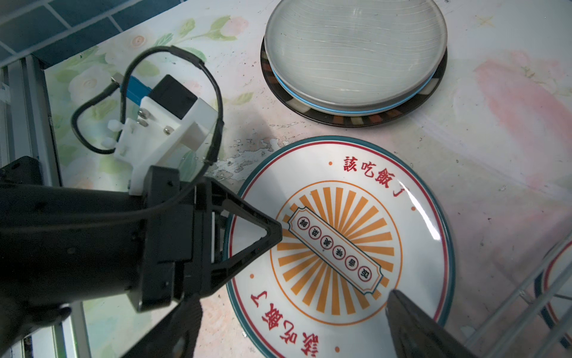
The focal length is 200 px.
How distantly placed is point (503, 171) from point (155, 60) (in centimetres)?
47.7

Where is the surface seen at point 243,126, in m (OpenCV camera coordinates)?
(-0.061, -0.073, 0.257)

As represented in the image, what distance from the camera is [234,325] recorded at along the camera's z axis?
187 mm

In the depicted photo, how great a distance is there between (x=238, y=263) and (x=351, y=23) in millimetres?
293

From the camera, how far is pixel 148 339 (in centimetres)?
6.3

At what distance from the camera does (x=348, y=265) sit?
18.7cm

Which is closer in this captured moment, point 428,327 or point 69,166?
point 428,327

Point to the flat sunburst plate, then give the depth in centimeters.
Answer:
[334, 248], 19.3 centimeters

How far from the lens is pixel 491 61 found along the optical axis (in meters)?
0.260

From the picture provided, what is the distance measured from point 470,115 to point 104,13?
1.916ft

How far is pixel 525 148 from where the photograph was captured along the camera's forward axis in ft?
0.721

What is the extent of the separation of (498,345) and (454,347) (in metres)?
0.176

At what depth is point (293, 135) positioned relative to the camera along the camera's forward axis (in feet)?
0.810

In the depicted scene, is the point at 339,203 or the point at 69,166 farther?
the point at 69,166

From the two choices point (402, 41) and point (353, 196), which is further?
point (402, 41)

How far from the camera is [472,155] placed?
0.727ft

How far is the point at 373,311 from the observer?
0.172 metres

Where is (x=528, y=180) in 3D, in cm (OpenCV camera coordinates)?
(24.7, -0.7, 20.9)
